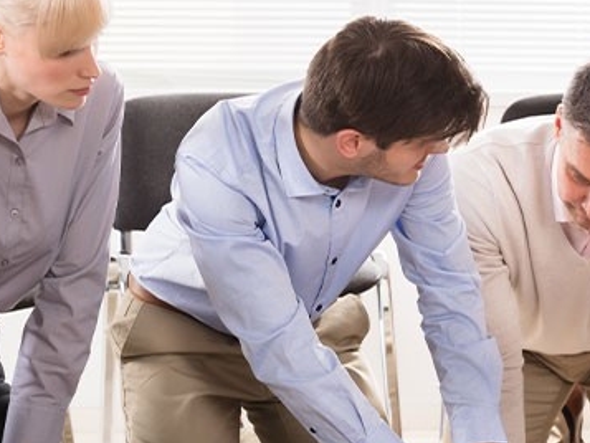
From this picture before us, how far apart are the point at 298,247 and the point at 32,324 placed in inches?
17.6

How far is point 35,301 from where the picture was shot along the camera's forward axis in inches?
94.7

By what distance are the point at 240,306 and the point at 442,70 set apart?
402mm

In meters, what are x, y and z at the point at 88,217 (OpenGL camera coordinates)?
(-0.30, 0.01, -2.35)

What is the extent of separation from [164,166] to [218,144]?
1.18 meters

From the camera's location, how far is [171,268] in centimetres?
237

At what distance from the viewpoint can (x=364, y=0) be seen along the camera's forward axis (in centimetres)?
424

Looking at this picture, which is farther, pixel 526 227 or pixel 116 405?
pixel 116 405

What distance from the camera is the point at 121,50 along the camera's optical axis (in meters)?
4.23

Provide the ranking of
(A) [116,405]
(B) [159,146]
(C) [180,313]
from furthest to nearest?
1. (A) [116,405]
2. (B) [159,146]
3. (C) [180,313]

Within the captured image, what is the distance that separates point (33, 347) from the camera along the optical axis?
7.65 feet

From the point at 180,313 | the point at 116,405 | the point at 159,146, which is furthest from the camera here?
the point at 116,405

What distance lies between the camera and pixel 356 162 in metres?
2.03

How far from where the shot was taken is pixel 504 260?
2.45 m

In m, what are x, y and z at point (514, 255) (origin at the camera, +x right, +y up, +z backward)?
(0.34, -0.05, -2.45)

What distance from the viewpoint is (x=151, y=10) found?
166 inches

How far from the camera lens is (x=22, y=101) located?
2.23 meters

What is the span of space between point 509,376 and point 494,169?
13.2 inches

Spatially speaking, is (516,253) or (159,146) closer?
(516,253)

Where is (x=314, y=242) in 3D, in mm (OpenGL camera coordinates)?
(27, -28, -2166)

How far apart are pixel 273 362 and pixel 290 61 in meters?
2.29

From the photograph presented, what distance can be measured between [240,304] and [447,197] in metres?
0.35

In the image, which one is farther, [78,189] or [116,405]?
[116,405]
